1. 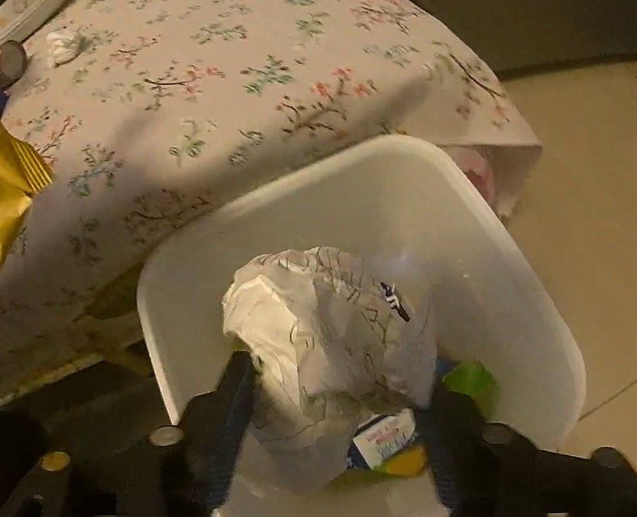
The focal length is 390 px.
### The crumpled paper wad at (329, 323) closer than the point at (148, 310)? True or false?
true

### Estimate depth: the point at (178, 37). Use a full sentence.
The point at (178, 37) appears at a camera distance of 275 millimetres.

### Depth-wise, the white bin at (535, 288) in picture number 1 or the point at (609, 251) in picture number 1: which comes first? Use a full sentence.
The nearer to the camera, of the white bin at (535, 288) in picture number 1 and the point at (609, 251) in picture number 1, is the white bin at (535, 288) in picture number 1.

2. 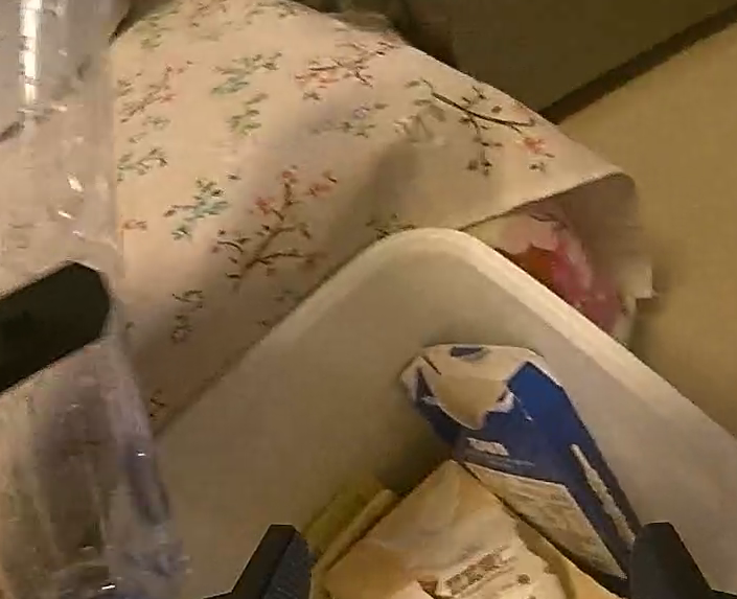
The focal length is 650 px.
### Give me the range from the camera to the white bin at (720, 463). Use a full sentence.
Looking through the camera, the white bin at (720, 463) is about 194 millimetres away.

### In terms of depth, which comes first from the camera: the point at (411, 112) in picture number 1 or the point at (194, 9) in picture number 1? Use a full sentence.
Between the point at (411, 112) in picture number 1 and the point at (194, 9) in picture number 1, the one closer to the camera is the point at (411, 112) in picture number 1.

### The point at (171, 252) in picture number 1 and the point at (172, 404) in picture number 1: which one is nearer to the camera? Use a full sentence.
Between the point at (171, 252) in picture number 1 and the point at (172, 404) in picture number 1, the one closer to the camera is the point at (172, 404) in picture number 1.

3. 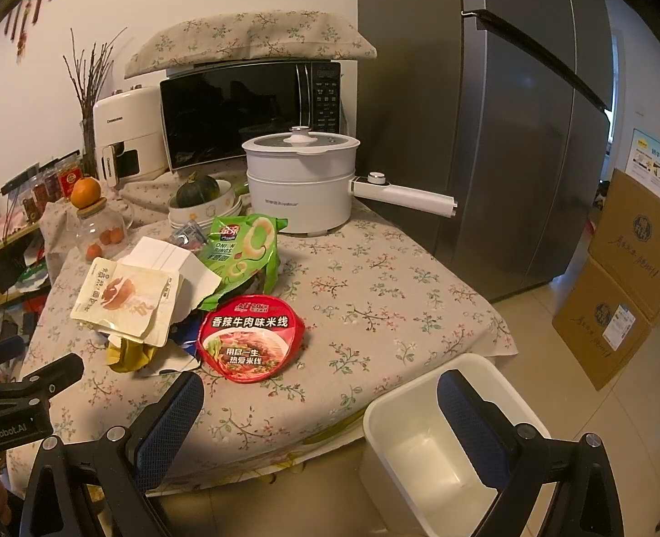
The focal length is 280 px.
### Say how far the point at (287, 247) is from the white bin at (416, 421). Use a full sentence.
The direct distance between the point at (287, 247) and the white bin at (416, 421) works out to 384 millimetres.

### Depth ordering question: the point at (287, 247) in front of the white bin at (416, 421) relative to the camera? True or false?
false

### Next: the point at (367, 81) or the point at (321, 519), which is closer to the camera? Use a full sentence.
Of the point at (367, 81) and the point at (321, 519), the one in front from the camera's view is the point at (321, 519).

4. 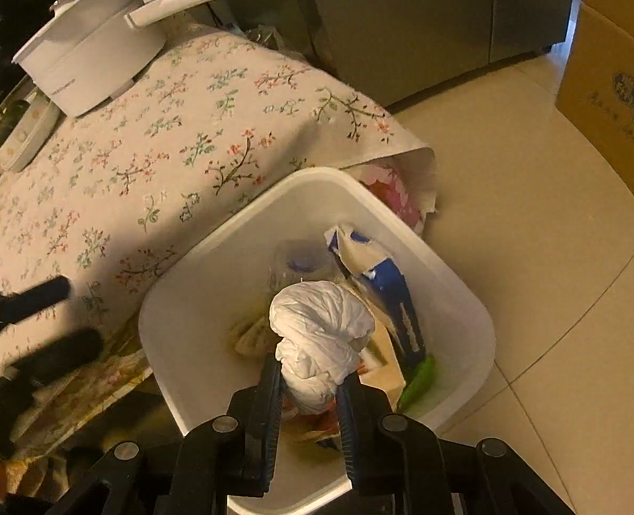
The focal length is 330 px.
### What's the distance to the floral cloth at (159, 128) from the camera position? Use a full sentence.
In this image, the depth of the floral cloth at (159, 128) is roughly 291 millimetres.

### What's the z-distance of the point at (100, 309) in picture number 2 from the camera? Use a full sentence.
Judging by eye, the point at (100, 309) in picture number 2 is 141 millimetres from the camera.

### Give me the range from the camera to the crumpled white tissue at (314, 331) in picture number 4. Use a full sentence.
Seen from the camera, the crumpled white tissue at (314, 331) in picture number 4 lies at a depth of 112 millimetres.

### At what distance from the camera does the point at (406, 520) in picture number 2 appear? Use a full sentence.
The estimated depth of the point at (406, 520) in picture number 2 from the camera is 374 millimetres.

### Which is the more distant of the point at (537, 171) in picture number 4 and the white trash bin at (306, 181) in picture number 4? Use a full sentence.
Of the point at (537, 171) in picture number 4 and the white trash bin at (306, 181) in picture number 4, the one with the larger depth is the point at (537, 171) in picture number 4.

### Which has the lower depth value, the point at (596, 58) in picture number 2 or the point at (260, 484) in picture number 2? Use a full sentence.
Of the two, the point at (596, 58) in picture number 2 and the point at (260, 484) in picture number 2, the one nearest the camera is the point at (260, 484) in picture number 2.

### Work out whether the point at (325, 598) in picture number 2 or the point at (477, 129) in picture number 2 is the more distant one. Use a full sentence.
In terms of distance to the camera, between the point at (325, 598) in picture number 2 and the point at (477, 129) in picture number 2 the larger belongs to the point at (325, 598) in picture number 2.

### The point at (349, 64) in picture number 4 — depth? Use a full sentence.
The camera depth at the point at (349, 64) in picture number 4 is 481 millimetres.

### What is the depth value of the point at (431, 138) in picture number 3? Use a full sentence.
From the lens, the point at (431, 138) in picture number 3 is about 596 millimetres away.

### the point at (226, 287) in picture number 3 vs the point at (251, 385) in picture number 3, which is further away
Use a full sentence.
Checking the point at (226, 287) in picture number 3 against the point at (251, 385) in picture number 3, the farther from the camera turns out to be the point at (226, 287) in picture number 3.

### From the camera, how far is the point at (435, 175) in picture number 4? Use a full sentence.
Looking through the camera, the point at (435, 175) in picture number 4 is about 360 millimetres away.

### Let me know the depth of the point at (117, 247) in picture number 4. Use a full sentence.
From the lens, the point at (117, 247) in picture number 4 is about 227 millimetres away.

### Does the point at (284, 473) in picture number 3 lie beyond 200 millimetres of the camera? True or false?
true

